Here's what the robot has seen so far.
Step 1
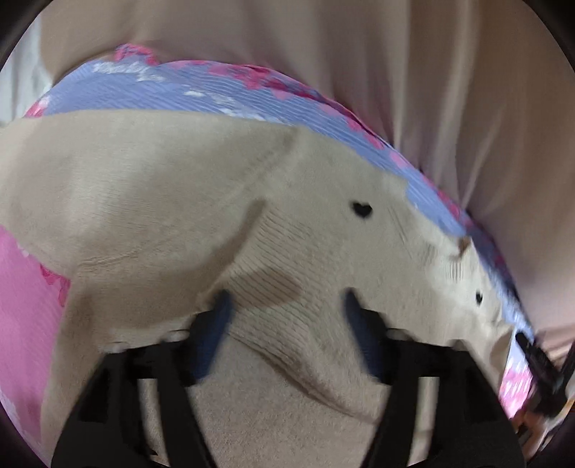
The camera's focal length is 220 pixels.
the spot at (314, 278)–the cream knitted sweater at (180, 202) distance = 0.107m
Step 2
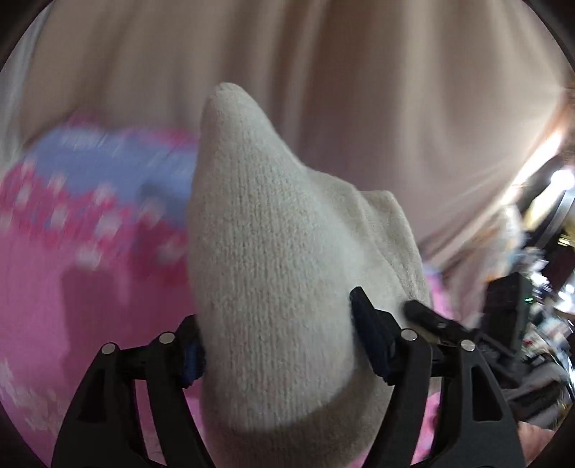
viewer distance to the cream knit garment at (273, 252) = 0.090m
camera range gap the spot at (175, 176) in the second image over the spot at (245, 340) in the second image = 0.247m
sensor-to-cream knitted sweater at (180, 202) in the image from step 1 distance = 0.137m
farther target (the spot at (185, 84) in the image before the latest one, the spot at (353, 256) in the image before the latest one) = The spot at (185, 84) in the image before the latest one
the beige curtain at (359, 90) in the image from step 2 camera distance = 0.335m
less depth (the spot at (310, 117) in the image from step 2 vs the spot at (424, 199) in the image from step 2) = The spot at (310, 117) in the image from step 2
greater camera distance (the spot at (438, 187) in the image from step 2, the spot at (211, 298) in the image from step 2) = The spot at (438, 187) in the image from step 2
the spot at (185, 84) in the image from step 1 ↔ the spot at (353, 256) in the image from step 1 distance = 0.265m
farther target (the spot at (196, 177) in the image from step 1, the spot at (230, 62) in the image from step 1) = The spot at (230, 62) in the image from step 1
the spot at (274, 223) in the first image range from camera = 0.154m
